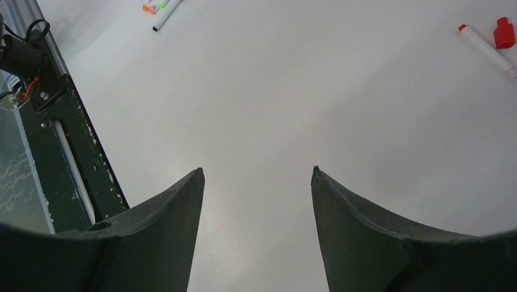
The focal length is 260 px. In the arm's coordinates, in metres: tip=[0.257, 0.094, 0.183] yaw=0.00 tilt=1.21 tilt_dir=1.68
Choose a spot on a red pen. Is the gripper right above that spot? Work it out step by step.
Red pen: at (484, 51)
Spot straight below the gripper: (299, 202)
Gap right in the picture: about 0.219 m
Gap up in the picture: about 0.161 m
Picture right, in the arm's axes = (cos(yaw), sin(yaw)) = (cos(0.00), sin(0.00)) = (1.000, 0.000)
Picture up, in the arm's axes = (-sin(yaw), cos(yaw)) = (0.000, 1.000)
Move = gap right * picture right + gap up * picture up = 0.219 * (1.000, 0.000) + 0.161 * (0.000, 1.000) = (0.219, 0.161) m
Target = tip + move = (0.257, 0.094) + (0.219, 0.161) = (0.476, 0.255) m
Distance to move = sqrt(0.219^2 + 0.161^2) = 0.272 m
Lined up (within 0.02 m)? 0.272 >= 0.02, so no
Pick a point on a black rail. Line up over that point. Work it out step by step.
Black rail: at (67, 152)
Spot straight below the gripper: (299, 202)
Gap right in the picture: about -0.382 m
Gap up in the picture: about 0.092 m
Picture right, in the arm's axes = (cos(yaw), sin(yaw)) = (cos(0.00), sin(0.00)) = (1.000, 0.000)
Picture up, in the arm's axes = (-sin(yaw), cos(yaw)) = (0.000, 1.000)
Move = gap right * picture right + gap up * picture up = -0.382 * (1.000, 0.000) + 0.092 * (0.000, 1.000) = (-0.382, 0.092) m
Target = tip + move = (0.257, 0.094) + (-0.382, 0.092) = (-0.125, 0.186) m
Distance to move = sqrt((-0.382)^2 + 0.092^2) = 0.393 m
Lined up before moving (within 0.02 m)? 0.393 >= 0.02, so no
